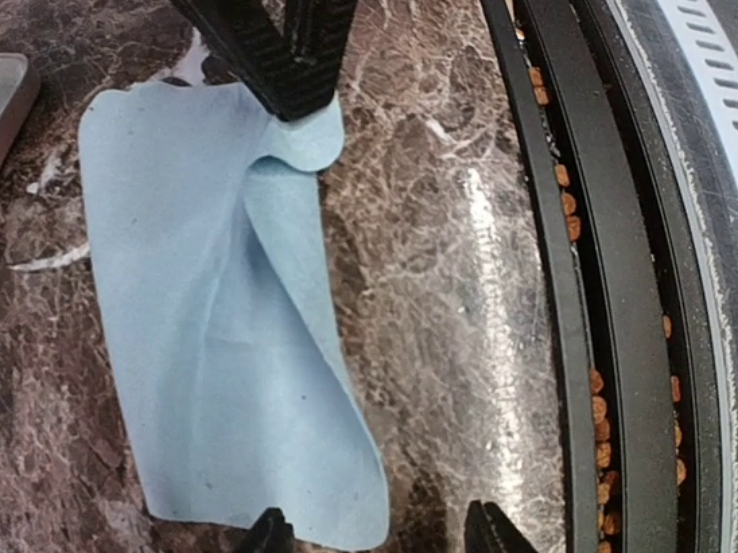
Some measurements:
Please report the distance between the lens and point <434, 545>.
A) 11 centimetres
B) 6 centimetres
C) 36 centimetres
D) 20 centimetres
Answer: A) 11 centimetres
Give me the depth of point <6, 209>.
A) 27 centimetres
B) 7 centimetres
C) 14 centimetres
D) 4 centimetres
Answer: C) 14 centimetres
Point <582, 417>: less than 7 centimetres from camera?
A) No
B) Yes
Answer: A) No
Give the depth of point <408, 151> relative to the camera.
A) 47 centimetres
B) 14 centimetres
C) 26 centimetres
Answer: B) 14 centimetres
